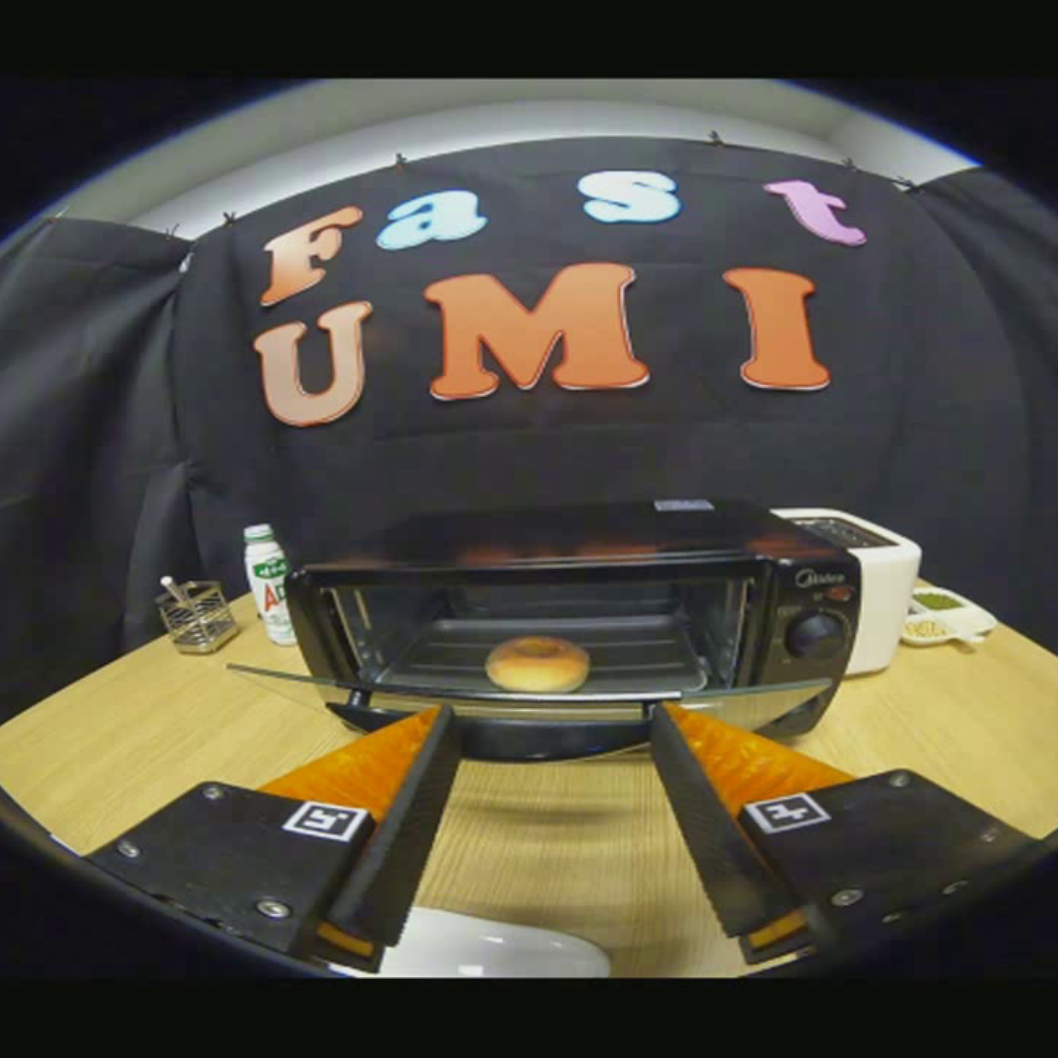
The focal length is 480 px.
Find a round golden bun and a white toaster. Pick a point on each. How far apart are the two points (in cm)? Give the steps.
Round golden bun: pixel (538, 664), depth: about 33.5 cm
White toaster: pixel (872, 588), depth: about 35.6 cm
Offset in the image plane: about 29.9 cm
Depth offset = 35.6 - 33.5 = 2.1 cm
Distance = sqrt(offset in the image plane^2 + depth offset^2) = sqrt(29.9^2 + 2.1^2) = 30.0 cm
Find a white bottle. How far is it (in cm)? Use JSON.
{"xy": [269, 587], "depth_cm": 57.5}
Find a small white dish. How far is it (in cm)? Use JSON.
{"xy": [945, 617], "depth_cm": 45.8}
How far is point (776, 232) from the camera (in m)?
0.61
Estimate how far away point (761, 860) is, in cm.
6.1
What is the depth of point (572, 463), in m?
0.81
